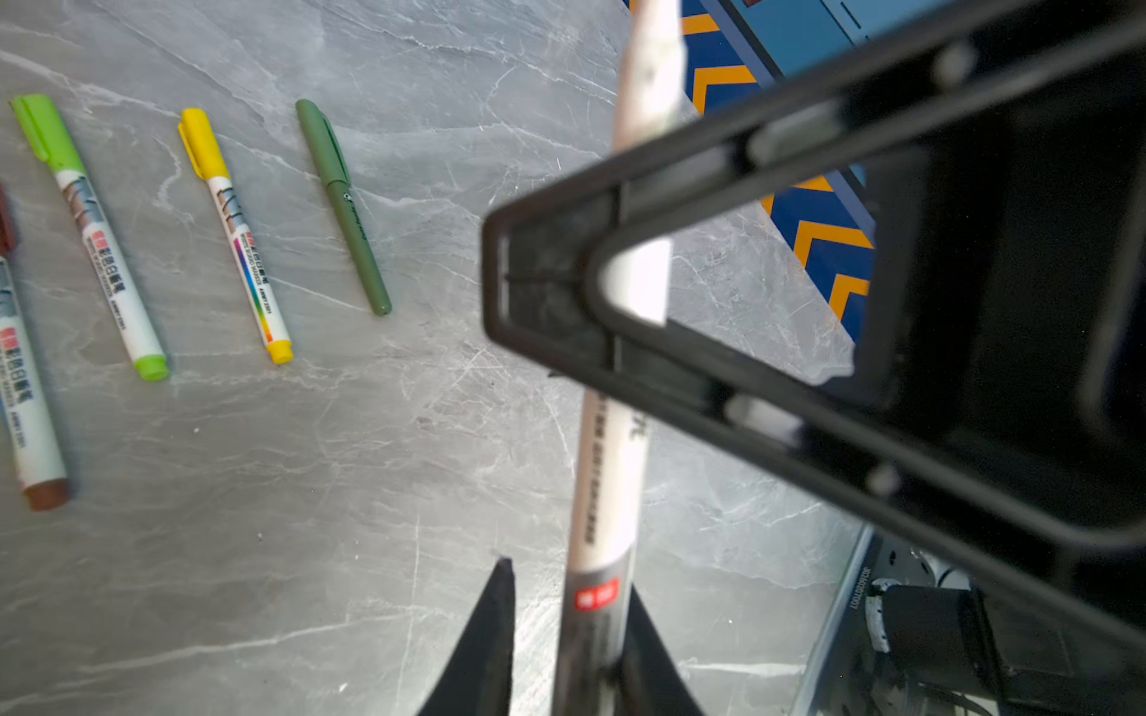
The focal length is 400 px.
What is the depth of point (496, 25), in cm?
38.2
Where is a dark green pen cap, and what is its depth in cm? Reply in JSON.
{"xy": [316, 127], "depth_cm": 24.7}
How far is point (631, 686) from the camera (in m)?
0.07
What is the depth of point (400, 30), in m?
0.32
